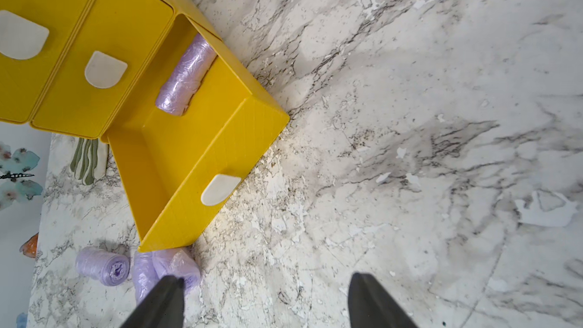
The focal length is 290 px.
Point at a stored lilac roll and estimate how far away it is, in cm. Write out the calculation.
Position in the image: (180, 88)
Edge pixels: (166, 111), (206, 41)
Size in pixels = sqrt((206 - 166)^2 + (111 - 41)^2) = 81 px
Actual size ≈ 9.4 cm
Distance from the camera = focal length * actual size / size in pixels = 290 * 9.4 / 81 = 33.7 cm
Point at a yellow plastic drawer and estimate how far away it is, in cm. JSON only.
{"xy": [128, 19], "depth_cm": 28.9}
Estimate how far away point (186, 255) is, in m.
0.298
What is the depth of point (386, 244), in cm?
21.1
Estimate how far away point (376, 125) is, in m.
0.234
